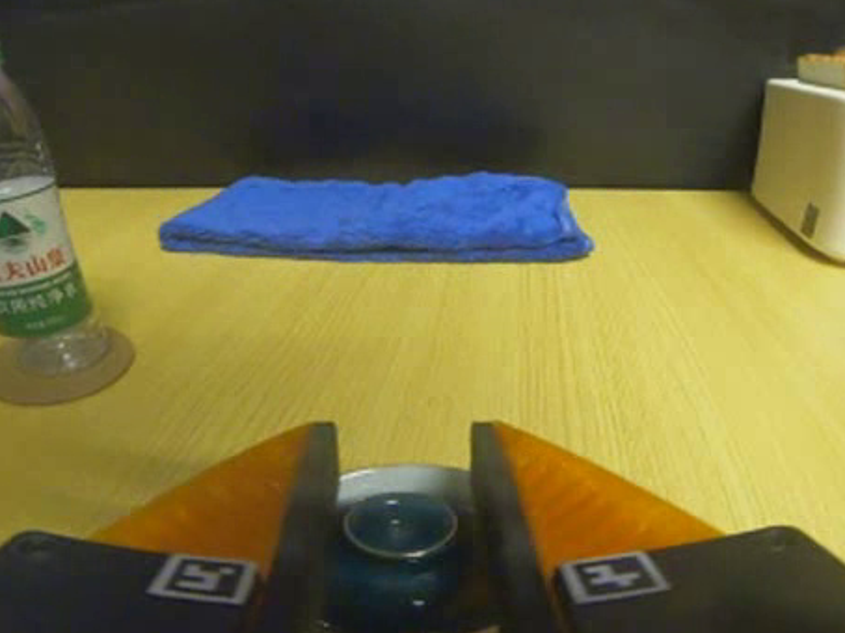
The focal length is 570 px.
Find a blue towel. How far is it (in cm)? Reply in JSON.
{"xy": [468, 218], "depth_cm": 43.9}
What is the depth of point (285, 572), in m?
0.073
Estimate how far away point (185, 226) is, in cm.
43.6
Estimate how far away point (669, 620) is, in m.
0.051
